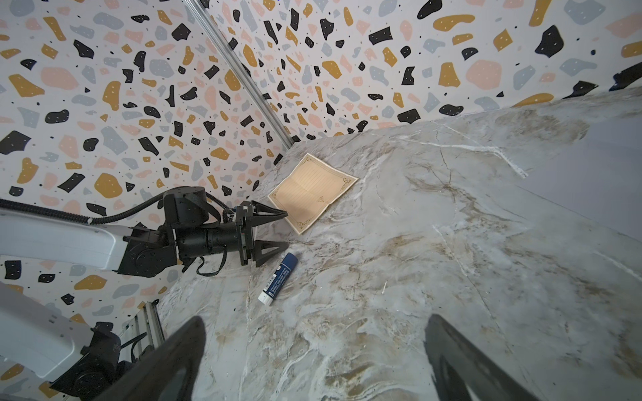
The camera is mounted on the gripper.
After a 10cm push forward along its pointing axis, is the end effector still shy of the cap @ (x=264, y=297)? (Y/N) Y
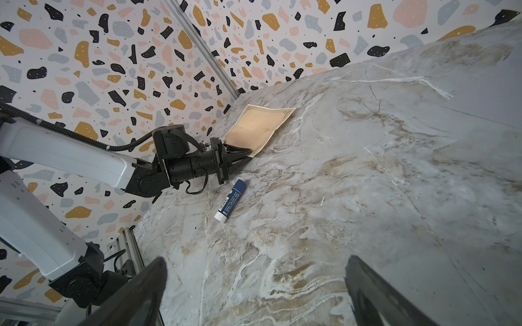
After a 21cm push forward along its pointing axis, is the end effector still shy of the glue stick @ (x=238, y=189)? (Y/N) Y
